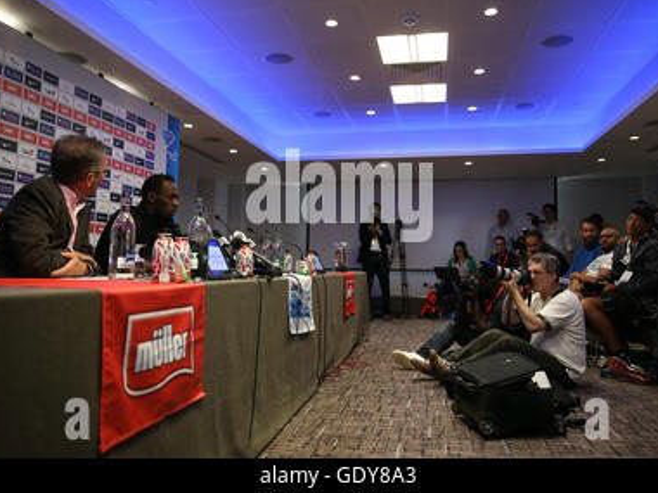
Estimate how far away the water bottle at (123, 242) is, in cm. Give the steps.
Opposite edges: (124, 197), (121, 277)
Real size ≈ 31.2 cm
Size in pixels = √((124 − 121)² + (277 − 197)²) = 80 px
Focal length ≈ 470 px
Distance = focal length × real size ÷ size in pixels = 470 × 31.2 ÷ 80 = 183.3 cm
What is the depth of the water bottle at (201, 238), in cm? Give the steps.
Opposite edges: (200, 197), (200, 277)
Real size ≈ 29.7 cm
Size in pixels = 277 − 197 = 80 px
Distance = focal length × real size ÷ size in pixels = 470 × 29.7 ÷ 80 = 174.5 cm
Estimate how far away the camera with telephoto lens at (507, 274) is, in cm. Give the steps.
Opposite edges: (478, 268), (530, 277)
Real size ≈ 30.6 cm
Size in pixels = √((530 − 478)² + (277 − 268)²) = 53 px
Distance = focal length × real size ÷ size in pixels = 470 × 30.6 ÷ 53 = 271.4 cm
